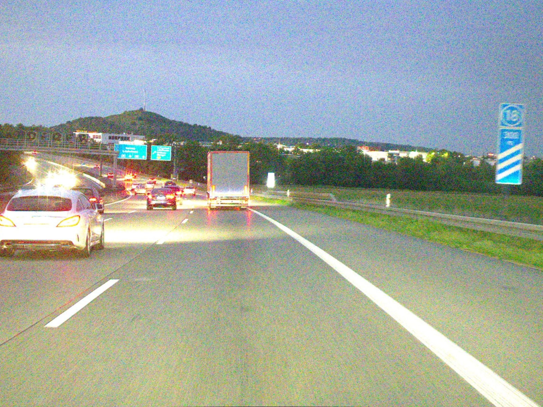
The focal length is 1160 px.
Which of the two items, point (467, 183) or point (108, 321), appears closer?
point (108, 321)

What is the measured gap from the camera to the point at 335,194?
7155 centimetres

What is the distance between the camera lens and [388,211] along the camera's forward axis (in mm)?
48661

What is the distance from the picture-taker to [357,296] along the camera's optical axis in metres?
16.3

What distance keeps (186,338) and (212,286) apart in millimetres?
6029

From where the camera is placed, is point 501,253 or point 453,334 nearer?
point 453,334

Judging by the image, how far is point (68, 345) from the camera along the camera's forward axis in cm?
1106

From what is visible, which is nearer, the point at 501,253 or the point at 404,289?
the point at 404,289

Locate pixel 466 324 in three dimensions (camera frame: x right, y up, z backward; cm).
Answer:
(217, -134, -1296)

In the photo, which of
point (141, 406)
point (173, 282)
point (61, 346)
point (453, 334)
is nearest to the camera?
point (141, 406)

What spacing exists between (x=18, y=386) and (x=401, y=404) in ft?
9.48

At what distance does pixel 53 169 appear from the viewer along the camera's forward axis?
22.0m

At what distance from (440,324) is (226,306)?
9.97ft

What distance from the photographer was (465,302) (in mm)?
15431

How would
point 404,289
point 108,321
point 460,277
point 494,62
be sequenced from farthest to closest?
1. point 494,62
2. point 460,277
3. point 404,289
4. point 108,321

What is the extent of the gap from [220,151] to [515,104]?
4253 cm

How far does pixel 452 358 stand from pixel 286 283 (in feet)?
26.8

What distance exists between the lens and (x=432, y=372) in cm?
967

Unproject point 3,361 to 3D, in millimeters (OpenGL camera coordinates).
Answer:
(-2295, -1345, -9963)

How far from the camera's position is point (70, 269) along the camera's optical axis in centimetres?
2073

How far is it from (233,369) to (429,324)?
12.7ft

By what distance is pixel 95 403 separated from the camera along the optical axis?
817 cm

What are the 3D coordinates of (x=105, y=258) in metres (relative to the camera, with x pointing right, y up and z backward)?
(-3.47, -1.14, -24.29)
